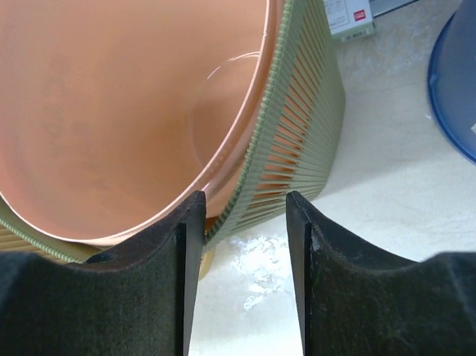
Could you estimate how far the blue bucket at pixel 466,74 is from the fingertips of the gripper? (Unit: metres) 0.227 m
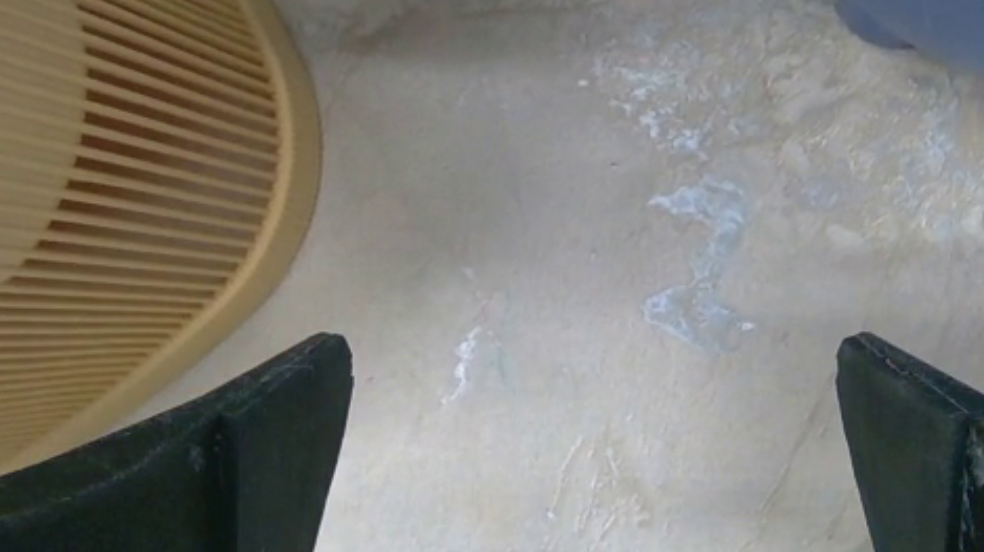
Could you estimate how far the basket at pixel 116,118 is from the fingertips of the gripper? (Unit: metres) 0.154 m
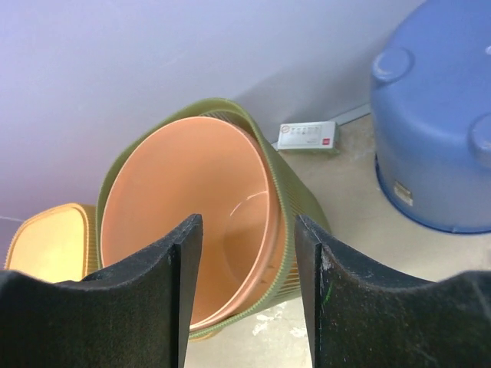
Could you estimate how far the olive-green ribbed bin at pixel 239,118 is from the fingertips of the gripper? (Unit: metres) 0.209 m
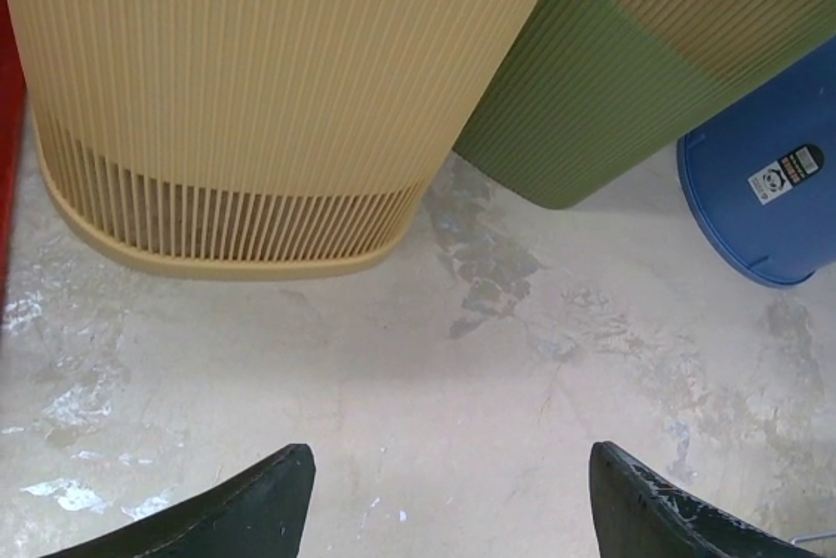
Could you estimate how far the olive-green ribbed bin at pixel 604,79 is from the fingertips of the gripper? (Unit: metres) 0.320 m
